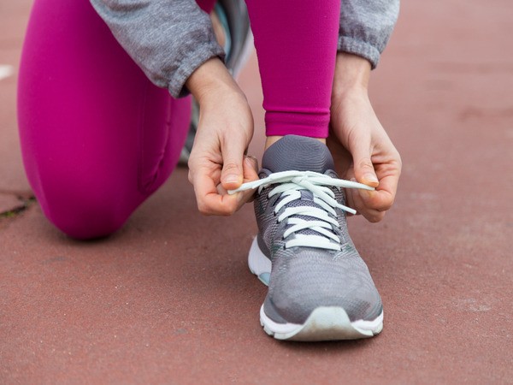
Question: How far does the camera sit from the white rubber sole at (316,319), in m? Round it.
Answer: The depth is 0.90 m.

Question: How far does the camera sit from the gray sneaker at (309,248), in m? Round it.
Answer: The depth is 0.97 m.

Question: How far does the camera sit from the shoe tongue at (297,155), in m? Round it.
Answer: The depth is 1.00 m.

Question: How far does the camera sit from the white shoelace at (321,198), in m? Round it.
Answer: The depth is 1.00 m.

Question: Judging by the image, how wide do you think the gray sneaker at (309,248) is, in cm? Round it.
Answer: Approximately 9 cm.

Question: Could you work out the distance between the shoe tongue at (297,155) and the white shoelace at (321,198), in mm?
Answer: It comes to 46 mm.

